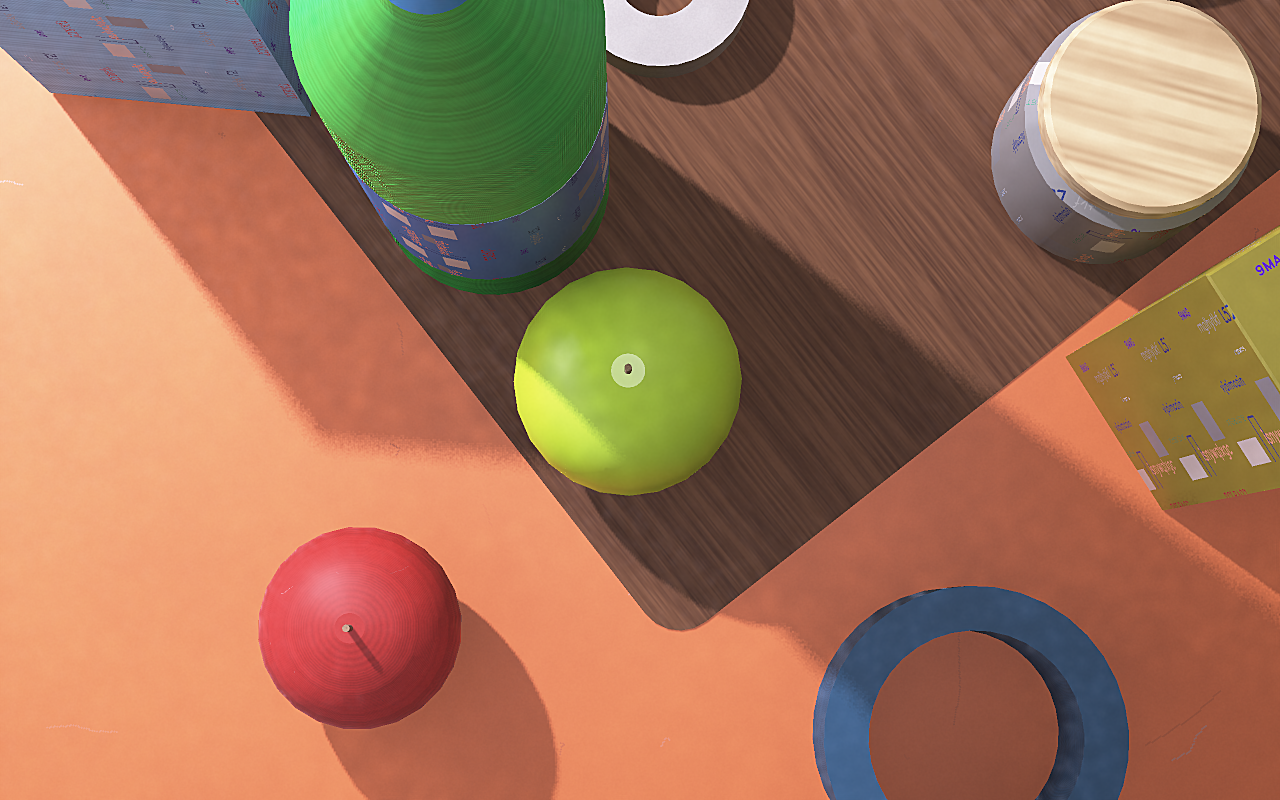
- Could you check if the spot at pixel (x=659, y=97) is closer to the camera than 100 cm?
1) No 2) Yes
- 2)
- Estimate the distance from the camera to the spot at pixel (x=247, y=49).
1) 76.6 cm 2) 54.2 cm
- 1)
- What's the camera's distance to the spot at pixel (x=590, y=96)?
1) 64.3 cm 2) 43.4 cm
- 1)
- How far would I have to move to get from the spot at pixel (x=32, y=319) to the spot at pixel (x=1145, y=240) in a straight line?
1) 22.0 cm 2) 41.2 cm
- 2)
- Where along the depth axis is the spot at pixel (x=32, y=319), counting from the camera?
1) 142.0 cm 2) 85.9 cm 3) 234.6 cm
- 2)
- The jar at (x=1126, y=131) is less than 60 cm from camera, true?
1) No 2) Yes
- 1)
- What distance separates the spot at pixel (x=590, y=96) from the jar at (x=1126, y=131)?
1) 39.7 cm 2) 21.8 cm
- 2)
